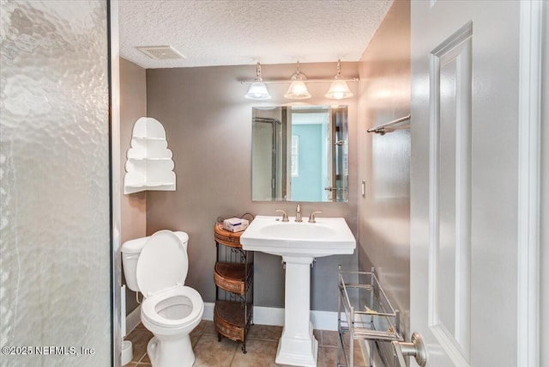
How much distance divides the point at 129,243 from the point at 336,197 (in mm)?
1661

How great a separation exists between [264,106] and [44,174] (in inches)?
78.1

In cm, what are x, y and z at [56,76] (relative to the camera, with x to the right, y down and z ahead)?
(-39, -19, 49)

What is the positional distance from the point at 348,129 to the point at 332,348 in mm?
1711

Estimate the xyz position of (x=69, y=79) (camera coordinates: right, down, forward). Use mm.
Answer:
(-392, -198, 518)

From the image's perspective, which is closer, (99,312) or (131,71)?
(99,312)

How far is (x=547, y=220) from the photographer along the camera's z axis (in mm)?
313

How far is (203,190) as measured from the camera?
2.40 metres

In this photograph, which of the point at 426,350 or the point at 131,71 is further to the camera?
the point at 131,71

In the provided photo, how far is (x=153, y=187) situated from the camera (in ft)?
7.72

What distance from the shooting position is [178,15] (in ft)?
5.12

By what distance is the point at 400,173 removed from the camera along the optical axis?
128cm

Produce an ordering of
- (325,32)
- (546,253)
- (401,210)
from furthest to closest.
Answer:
(325,32)
(401,210)
(546,253)

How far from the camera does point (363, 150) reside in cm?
209

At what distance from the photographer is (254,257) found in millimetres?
2371

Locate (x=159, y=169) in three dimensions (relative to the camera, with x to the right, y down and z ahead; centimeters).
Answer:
(-101, -12, 238)

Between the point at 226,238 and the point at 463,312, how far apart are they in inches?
69.0

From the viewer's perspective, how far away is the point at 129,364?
1855 mm

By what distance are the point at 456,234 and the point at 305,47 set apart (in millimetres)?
1838

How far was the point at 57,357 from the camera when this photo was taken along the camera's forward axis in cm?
50

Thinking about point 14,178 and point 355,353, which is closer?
point 14,178

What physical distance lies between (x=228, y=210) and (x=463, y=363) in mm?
2039

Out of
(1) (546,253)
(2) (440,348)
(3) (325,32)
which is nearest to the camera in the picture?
(1) (546,253)
